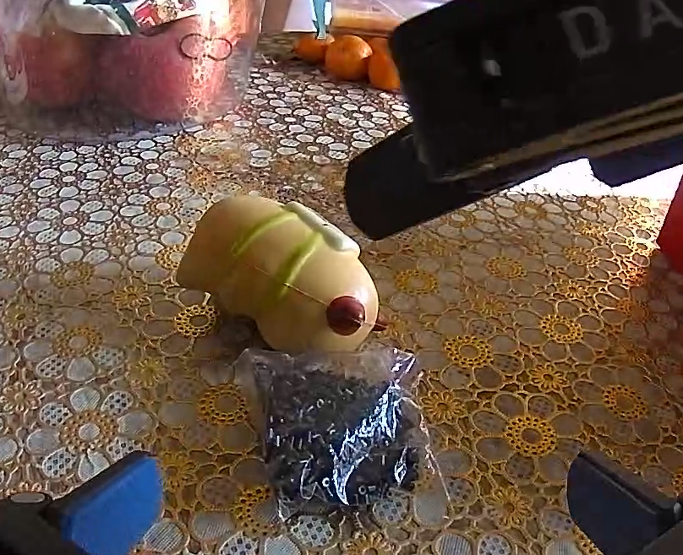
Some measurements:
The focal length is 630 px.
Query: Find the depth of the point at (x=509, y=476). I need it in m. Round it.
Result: 0.20 m.
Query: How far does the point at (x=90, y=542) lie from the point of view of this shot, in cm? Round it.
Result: 9 cm.
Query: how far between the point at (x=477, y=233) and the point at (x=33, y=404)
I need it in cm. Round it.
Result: 22 cm.
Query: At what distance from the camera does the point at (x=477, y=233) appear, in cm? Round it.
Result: 32 cm.
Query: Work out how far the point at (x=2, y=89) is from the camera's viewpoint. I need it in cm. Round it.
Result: 36 cm.
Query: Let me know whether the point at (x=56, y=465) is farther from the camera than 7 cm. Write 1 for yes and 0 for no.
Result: 1
